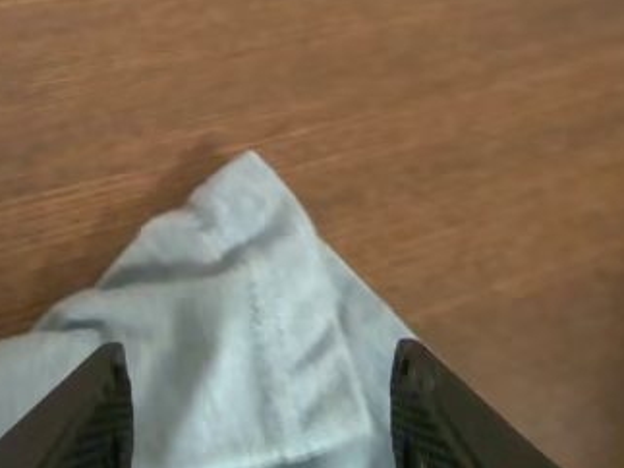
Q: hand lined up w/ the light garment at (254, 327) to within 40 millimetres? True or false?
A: true
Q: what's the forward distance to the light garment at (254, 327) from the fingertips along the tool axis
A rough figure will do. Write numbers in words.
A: thirty-five millimetres
